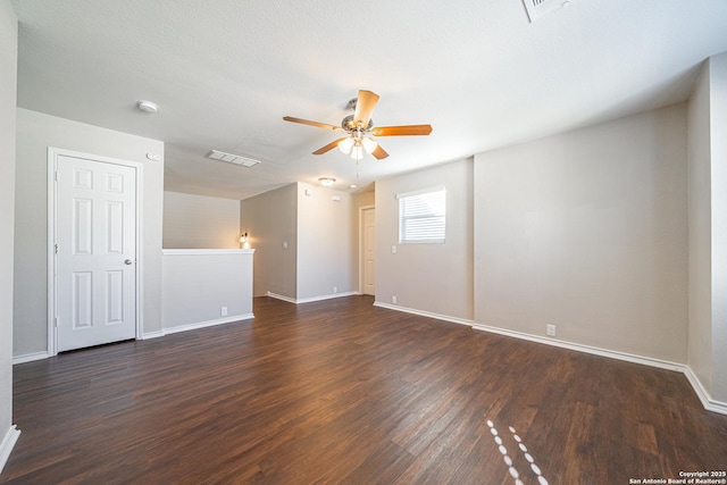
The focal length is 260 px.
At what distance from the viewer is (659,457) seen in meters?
1.46

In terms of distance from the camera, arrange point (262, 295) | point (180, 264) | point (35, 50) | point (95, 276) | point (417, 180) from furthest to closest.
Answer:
point (262, 295)
point (417, 180)
point (180, 264)
point (95, 276)
point (35, 50)

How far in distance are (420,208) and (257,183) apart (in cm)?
348

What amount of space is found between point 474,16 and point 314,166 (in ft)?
10.5

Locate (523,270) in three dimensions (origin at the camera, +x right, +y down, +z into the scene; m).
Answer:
(2.06, 0.37, 3.36)

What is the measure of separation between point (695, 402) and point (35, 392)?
16.7 ft

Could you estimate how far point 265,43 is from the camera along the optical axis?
5.80 ft

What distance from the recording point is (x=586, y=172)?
292 cm

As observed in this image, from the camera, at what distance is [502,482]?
4.27 ft

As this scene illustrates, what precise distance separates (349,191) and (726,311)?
18.4ft

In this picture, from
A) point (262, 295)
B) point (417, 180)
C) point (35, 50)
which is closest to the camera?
point (35, 50)

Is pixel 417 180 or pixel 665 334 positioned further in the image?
pixel 417 180

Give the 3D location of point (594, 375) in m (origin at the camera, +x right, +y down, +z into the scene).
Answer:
(2.12, 1.22, 2.39)

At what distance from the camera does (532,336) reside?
3.26 metres

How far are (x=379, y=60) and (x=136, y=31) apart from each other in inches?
62.8

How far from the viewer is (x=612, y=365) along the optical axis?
2.59 meters

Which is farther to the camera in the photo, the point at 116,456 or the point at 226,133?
the point at 226,133

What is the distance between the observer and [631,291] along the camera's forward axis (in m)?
2.67

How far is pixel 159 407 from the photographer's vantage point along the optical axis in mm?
1901

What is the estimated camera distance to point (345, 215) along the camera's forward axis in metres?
6.37

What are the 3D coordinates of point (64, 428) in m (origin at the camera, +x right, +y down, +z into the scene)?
(-1.90, 1.18, 1.66)

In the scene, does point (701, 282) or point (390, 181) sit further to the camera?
point (390, 181)

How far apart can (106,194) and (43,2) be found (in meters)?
2.11
